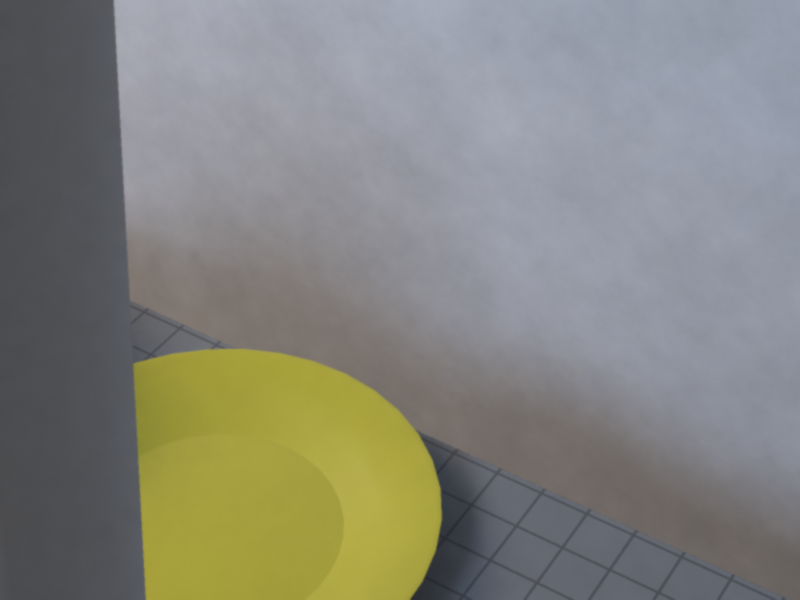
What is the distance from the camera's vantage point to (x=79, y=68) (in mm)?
226

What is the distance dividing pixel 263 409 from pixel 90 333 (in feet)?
2.122

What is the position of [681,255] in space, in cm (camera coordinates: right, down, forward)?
(17.7, -2.8, 100.9)

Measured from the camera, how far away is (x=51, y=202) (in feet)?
0.766

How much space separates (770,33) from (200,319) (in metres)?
0.609

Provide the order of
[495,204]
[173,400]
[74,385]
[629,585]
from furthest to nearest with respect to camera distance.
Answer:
[495,204]
[173,400]
[629,585]
[74,385]

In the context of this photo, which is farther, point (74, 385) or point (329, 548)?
point (329, 548)

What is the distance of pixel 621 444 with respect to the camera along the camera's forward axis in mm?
1139

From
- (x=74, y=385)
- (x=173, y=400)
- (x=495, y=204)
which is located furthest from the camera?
(x=495, y=204)

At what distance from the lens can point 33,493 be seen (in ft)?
0.853

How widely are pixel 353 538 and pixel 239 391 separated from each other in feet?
0.400

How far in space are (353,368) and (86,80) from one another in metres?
1.034

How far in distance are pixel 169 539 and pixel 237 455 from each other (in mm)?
67

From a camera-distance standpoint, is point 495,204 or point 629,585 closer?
point 629,585

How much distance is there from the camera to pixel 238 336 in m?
1.322

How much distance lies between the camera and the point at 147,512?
84.7 cm

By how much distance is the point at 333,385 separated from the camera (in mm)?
898

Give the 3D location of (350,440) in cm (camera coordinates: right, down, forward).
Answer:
(-2.7, 7.7, 87.6)

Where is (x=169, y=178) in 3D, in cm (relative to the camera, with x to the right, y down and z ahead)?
(-18.0, -9.5, 125.2)

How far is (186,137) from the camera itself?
3.978ft

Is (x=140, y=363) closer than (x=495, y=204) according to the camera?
Yes

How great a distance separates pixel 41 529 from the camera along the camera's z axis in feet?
0.871
